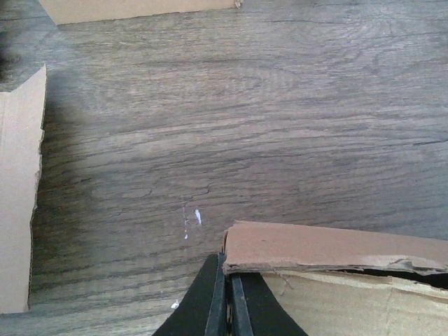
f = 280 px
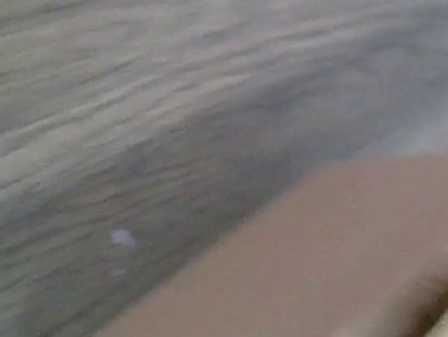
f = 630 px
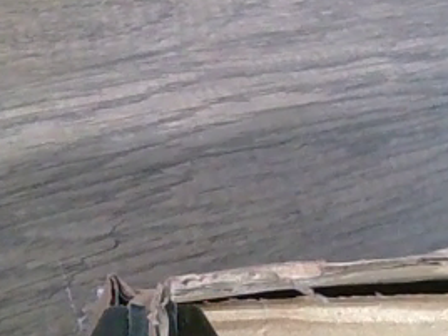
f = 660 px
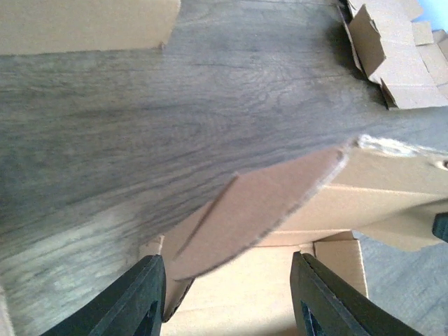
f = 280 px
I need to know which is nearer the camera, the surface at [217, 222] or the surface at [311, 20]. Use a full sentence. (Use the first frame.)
Of the two, the surface at [217, 222] and the surface at [311, 20], the one nearest the camera is the surface at [217, 222].
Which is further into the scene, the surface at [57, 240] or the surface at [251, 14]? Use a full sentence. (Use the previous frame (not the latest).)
Between the surface at [57, 240] and the surface at [251, 14], the greater distance from the camera belongs to the surface at [251, 14].
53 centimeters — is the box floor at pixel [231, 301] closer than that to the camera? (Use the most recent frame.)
yes
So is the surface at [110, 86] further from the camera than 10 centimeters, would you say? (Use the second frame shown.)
yes
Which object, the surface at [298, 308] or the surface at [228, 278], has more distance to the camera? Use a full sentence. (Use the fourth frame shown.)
Between the surface at [298, 308] and the surface at [228, 278], the one lying at greater depth is the surface at [228, 278].
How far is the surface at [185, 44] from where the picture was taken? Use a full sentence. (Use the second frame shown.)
The camera is separated from the surface at [185, 44] by 38.4 centimeters.
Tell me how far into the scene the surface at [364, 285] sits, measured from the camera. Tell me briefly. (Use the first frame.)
The depth at the surface at [364, 285] is 12.7 centimeters.
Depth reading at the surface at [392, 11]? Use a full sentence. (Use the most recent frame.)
From the lens, the surface at [392, 11] is about 51.8 centimeters away.
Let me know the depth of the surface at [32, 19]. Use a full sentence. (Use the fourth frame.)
The estimated depth of the surface at [32, 19] from the camera is 18.6 centimeters.
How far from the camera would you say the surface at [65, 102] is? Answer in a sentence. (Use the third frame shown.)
The camera's distance to the surface at [65, 102] comes out to 24.2 centimeters.
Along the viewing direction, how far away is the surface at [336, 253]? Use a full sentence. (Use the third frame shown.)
The camera is separated from the surface at [336, 253] by 25.0 centimeters.
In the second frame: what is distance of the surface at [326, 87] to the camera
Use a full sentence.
The surface at [326, 87] lies at roughly 40.0 centimeters from the camera.
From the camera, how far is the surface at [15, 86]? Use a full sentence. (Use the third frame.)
The surface at [15, 86] lies at roughly 23.8 centimeters from the camera.
